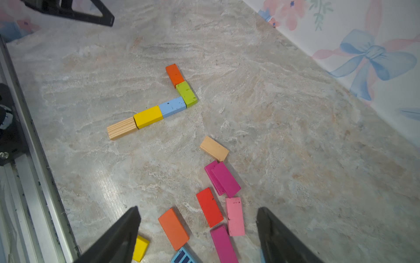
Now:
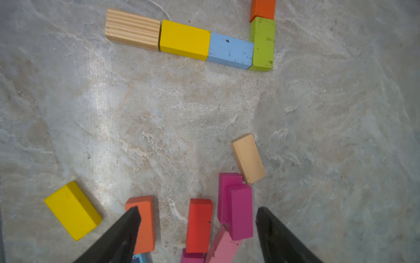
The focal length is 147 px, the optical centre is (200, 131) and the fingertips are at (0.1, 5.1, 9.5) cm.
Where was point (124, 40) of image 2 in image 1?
[120, 135]
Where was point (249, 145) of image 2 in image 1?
[208, 141]
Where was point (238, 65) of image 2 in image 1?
[180, 109]
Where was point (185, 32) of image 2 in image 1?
[147, 113]
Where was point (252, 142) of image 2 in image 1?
[209, 139]
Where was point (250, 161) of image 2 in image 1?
[214, 149]
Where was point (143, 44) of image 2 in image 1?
[129, 131]
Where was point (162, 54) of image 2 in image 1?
[140, 129]
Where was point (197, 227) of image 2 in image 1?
[209, 208]
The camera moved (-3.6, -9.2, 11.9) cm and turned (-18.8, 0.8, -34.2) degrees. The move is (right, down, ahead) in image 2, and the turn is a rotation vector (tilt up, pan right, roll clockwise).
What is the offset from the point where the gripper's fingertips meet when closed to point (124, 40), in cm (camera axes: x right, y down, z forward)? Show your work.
Match in image 1: (120, 135)
Lens distortion: small, but non-square pixels can throw off triangulation
Depth ≈ 17.5 cm
Right of the camera ≈ -9.1 cm
Down from the camera ≈ -10.1 cm
Offset = (right, down, depth) - fingertips = (-9.1, -10.1, 17.5) - (0.1, 5.1, 9.5) = (-9.2, -15.2, 8.0) cm
Between the fingers? no
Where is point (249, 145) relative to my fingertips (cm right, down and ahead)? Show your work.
Match in image 1: (208, 141)
Lens distortion: small
Corrected for the turn = (208, 141) rotated by (18.8, -0.8, 34.2) degrees = (213, 97)
Disparity in y = 97 - 145 = -48 px
Pixels from centre = 97 - 131 = -34 px
Depth = (focal length × move down - pixels from centre × move ahead) / disparity = (147 × (-9.2) - (-34) × 11.9) / (-48) = (-1352.4 - (-404.6)) / (-48) = -947.8 / (-48) = 19.7 cm
Right of the camera ≈ 6.5 cm
Down from the camera ≈ 1.7 cm
Offset = (right, down, depth) - fingertips = (6.5, 1.7, 19.7) - (0.1, 5.1, 9.5) = (6.4, -3.4, 10.2) cm
Between the fingers? no
